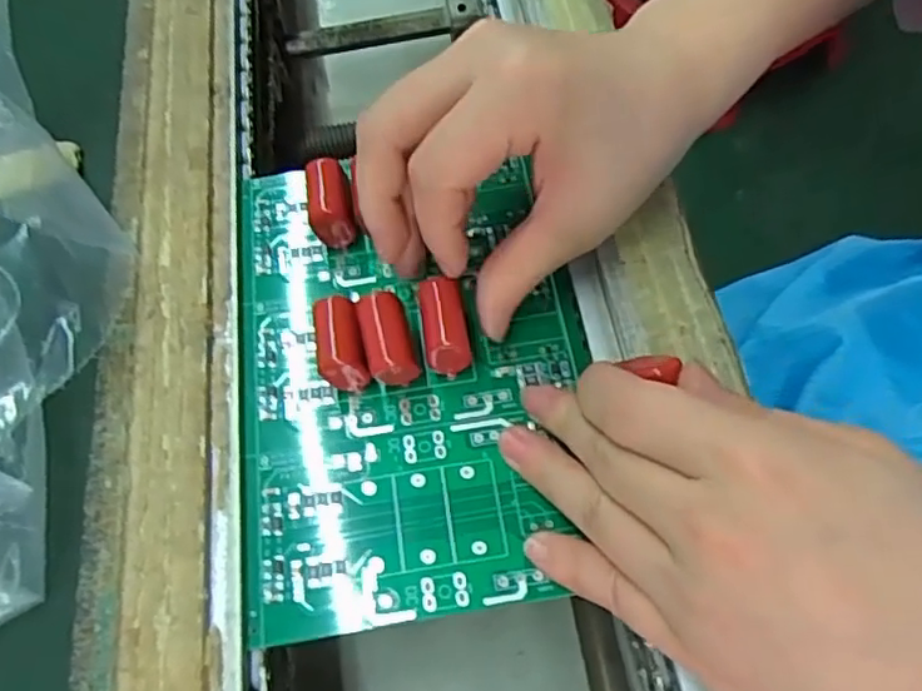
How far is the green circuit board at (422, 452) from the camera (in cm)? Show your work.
Endpoints: (297, 169), (297, 644)
Physical span ≈ 16.7 cm
Span in pixels = 644 - 169 = 475 px
Focal length ≈ 750 px
Depth = focal length × physical span / span in pixels = 750 × 16.7 / 475 = 26.4 cm
